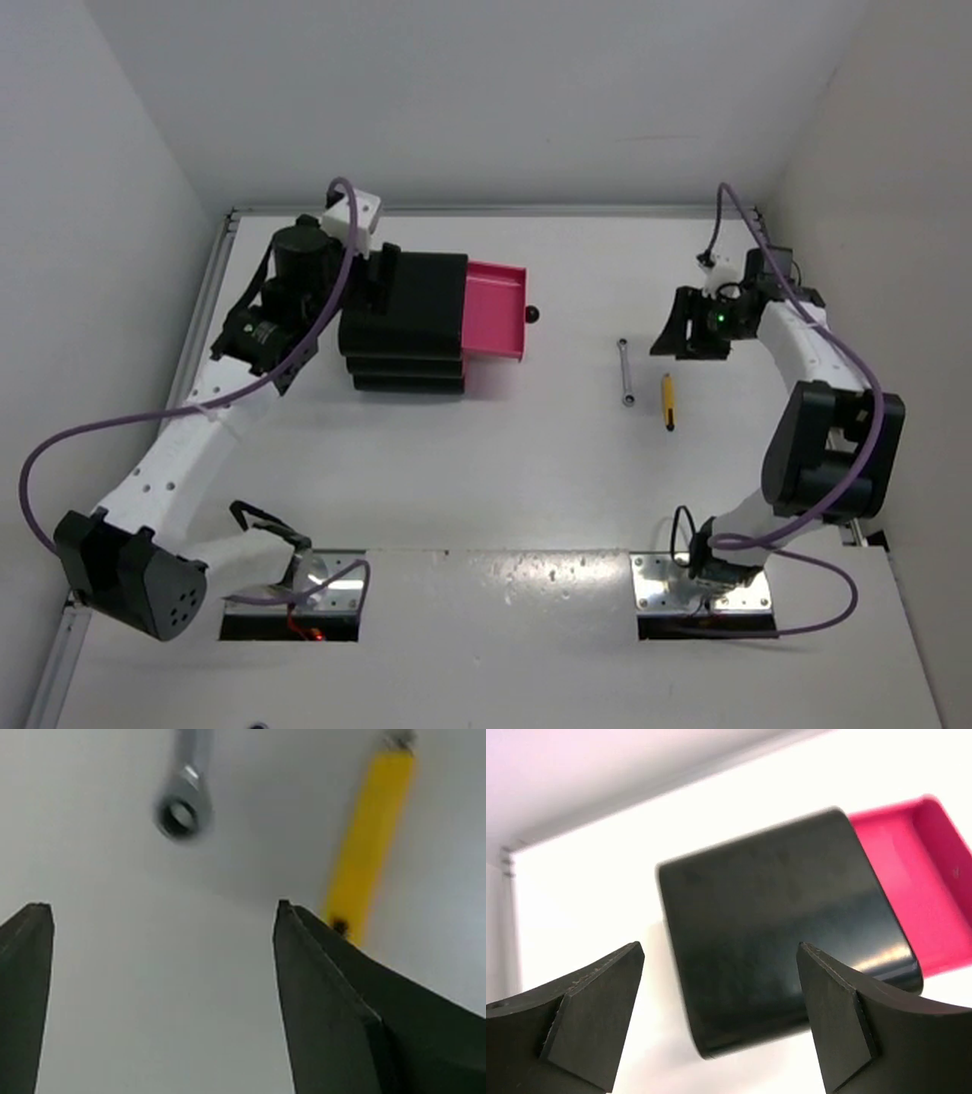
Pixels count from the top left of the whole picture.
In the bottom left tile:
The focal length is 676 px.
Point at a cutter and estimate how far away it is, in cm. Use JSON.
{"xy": [372, 831], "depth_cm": 22.9}
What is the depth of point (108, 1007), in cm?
31.8
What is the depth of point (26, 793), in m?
0.30
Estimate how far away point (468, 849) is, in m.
0.22
